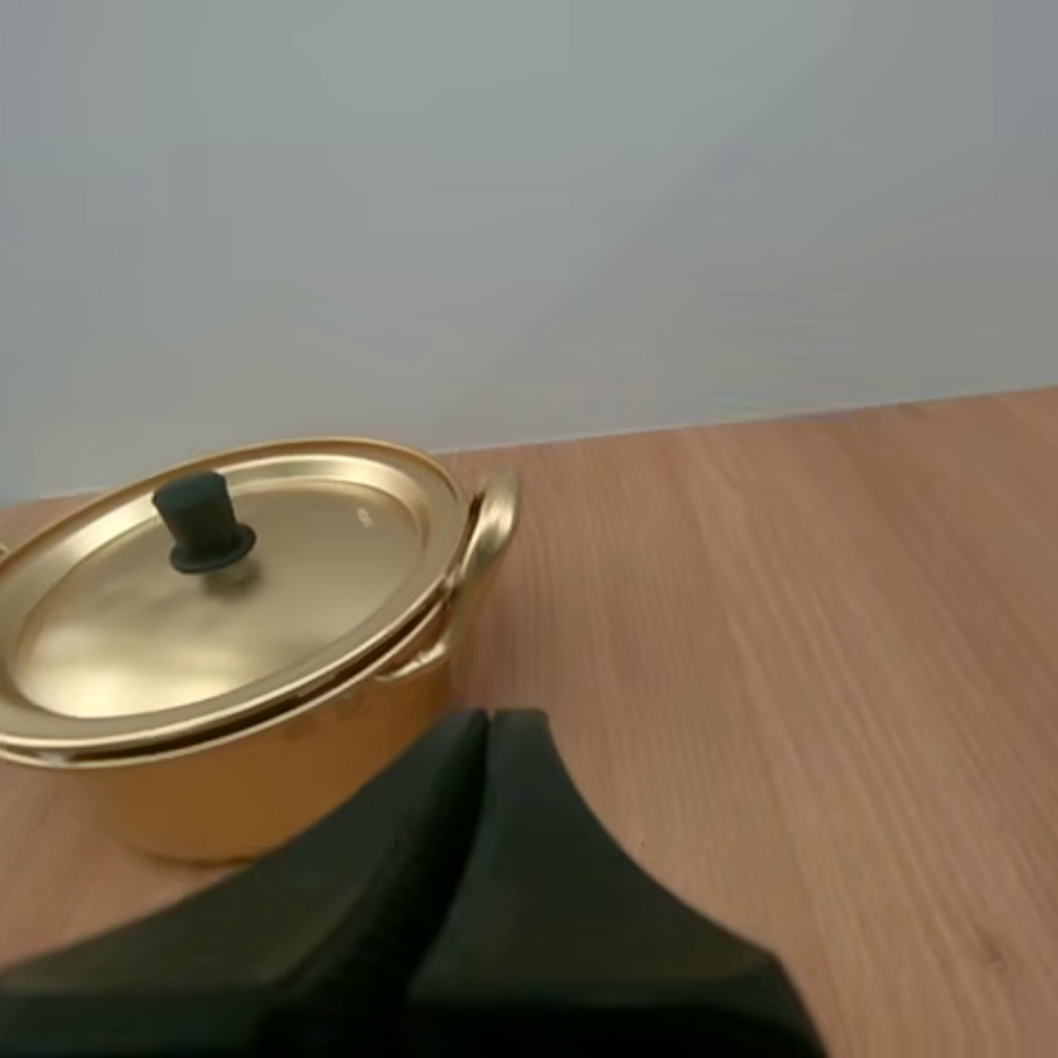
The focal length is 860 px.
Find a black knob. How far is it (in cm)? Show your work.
Location: (197, 505)
Opposite edges: (190, 474), (218, 567)
Size in pixels = √((218 − 190)² + (567 − 474)²) = 97 px
Actual size ≈ 3.0 cm
Depth = focal length × actual size ÷ size in pixels = 860 × 3.0 ÷ 97 = 26.6 cm
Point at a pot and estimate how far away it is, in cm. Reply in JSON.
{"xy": [225, 640], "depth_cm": 24.7}
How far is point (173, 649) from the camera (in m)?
0.247
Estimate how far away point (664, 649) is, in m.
0.337
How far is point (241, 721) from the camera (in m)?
0.220
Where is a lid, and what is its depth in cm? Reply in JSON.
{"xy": [214, 589], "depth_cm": 26.6}
